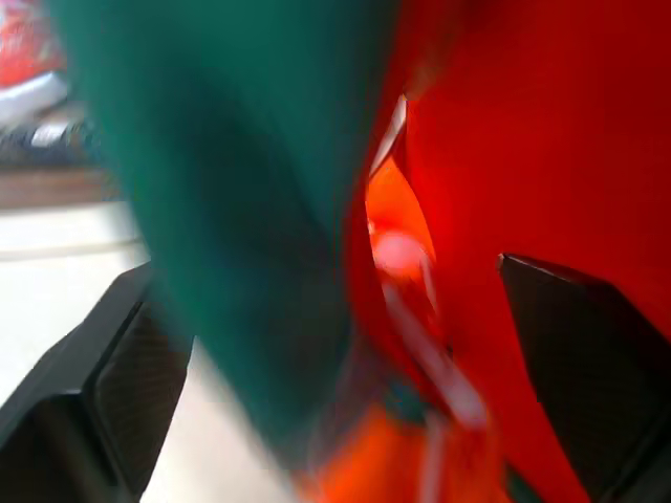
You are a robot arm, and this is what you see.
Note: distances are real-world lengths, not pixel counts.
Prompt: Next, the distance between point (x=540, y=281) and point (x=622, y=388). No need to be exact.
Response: 0.03 m

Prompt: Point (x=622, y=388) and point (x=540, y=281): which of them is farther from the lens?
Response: point (x=540, y=281)

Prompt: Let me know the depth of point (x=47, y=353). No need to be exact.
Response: 0.06 m

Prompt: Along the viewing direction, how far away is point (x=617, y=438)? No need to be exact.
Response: 0.06 m

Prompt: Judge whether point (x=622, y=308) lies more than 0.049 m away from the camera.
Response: yep

